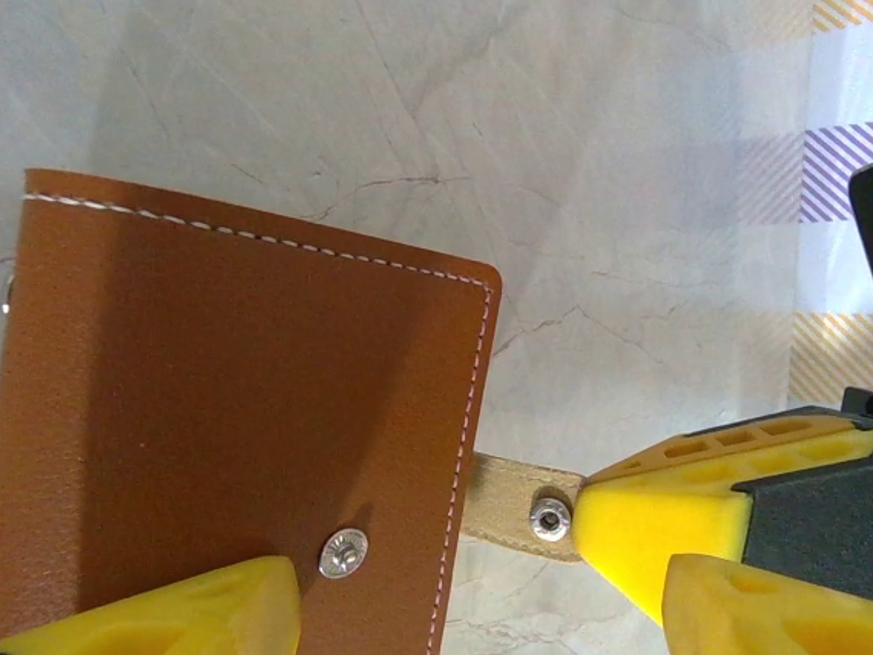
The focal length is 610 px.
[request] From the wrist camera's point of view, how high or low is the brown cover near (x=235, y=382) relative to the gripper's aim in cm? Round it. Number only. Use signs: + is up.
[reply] +3
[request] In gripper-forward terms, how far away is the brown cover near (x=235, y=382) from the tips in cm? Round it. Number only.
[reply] 1
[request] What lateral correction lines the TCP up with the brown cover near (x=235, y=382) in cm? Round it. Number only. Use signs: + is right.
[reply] -4
